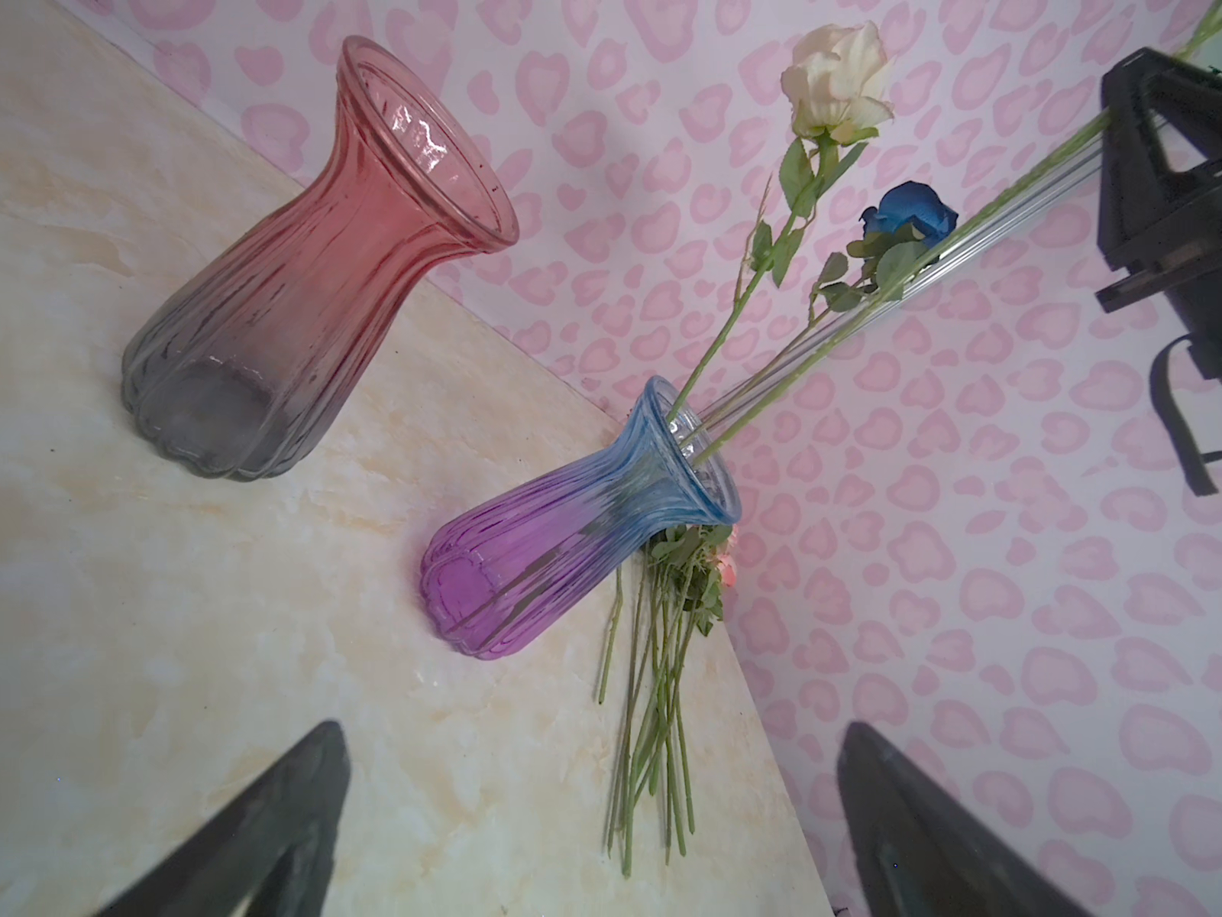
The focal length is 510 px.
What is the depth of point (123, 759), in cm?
21.2
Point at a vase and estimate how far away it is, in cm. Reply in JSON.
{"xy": [247, 358], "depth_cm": 25.5}
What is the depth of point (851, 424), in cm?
89.4
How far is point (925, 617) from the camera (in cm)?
74.9
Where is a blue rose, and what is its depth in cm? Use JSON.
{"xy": [910, 205], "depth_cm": 39.9}
